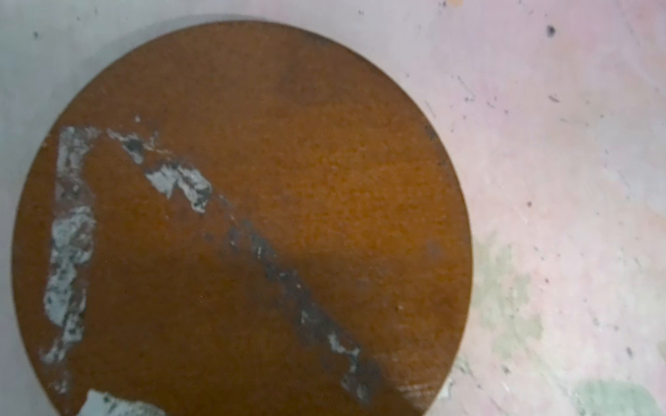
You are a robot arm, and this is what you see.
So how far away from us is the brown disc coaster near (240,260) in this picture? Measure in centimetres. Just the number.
9.4
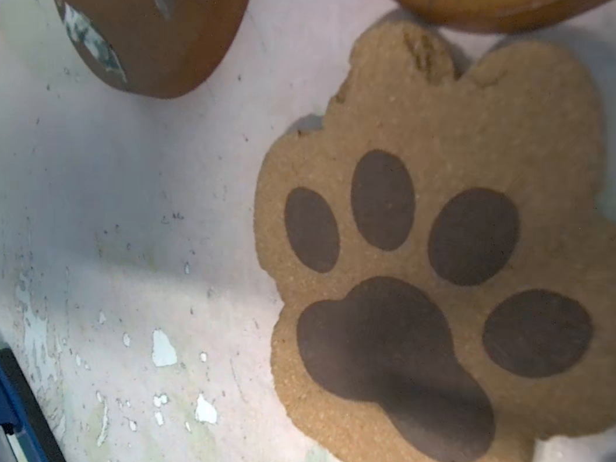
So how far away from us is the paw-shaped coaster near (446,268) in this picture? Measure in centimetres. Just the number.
9.6
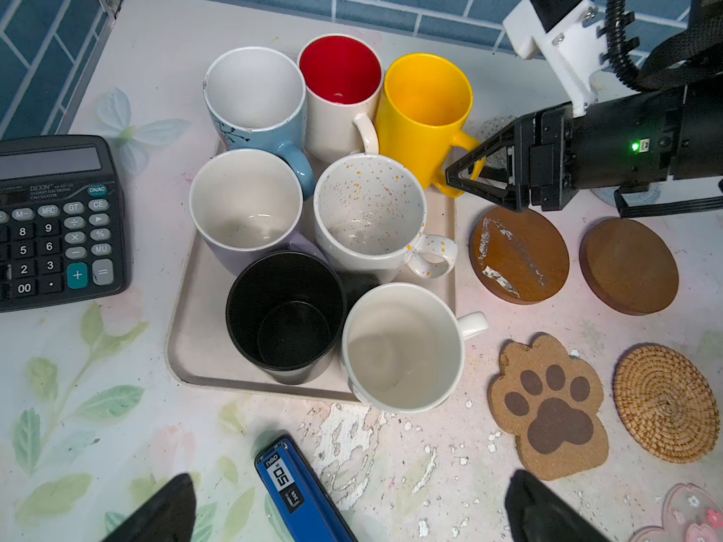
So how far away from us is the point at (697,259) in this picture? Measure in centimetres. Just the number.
40.7
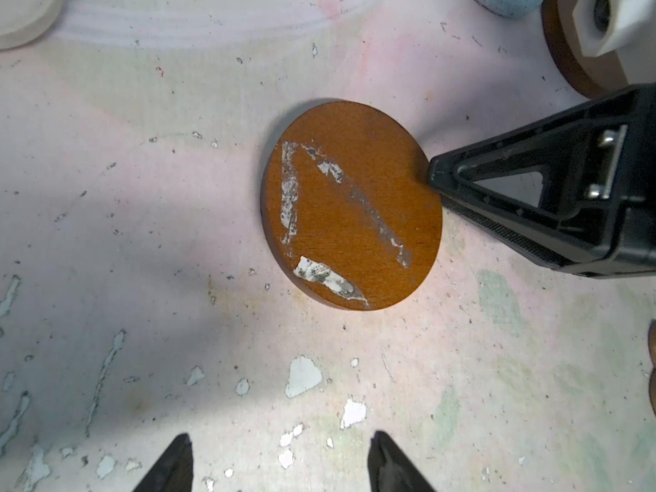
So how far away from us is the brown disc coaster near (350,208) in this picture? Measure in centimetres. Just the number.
17.0
